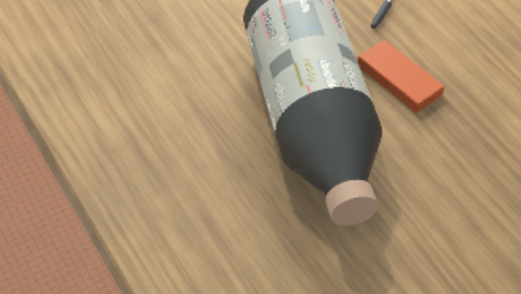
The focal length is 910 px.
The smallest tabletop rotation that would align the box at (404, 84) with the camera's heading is 42 deg.
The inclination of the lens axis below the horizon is 51 deg.
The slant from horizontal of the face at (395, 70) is 0 deg.
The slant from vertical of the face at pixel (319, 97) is 77 deg.
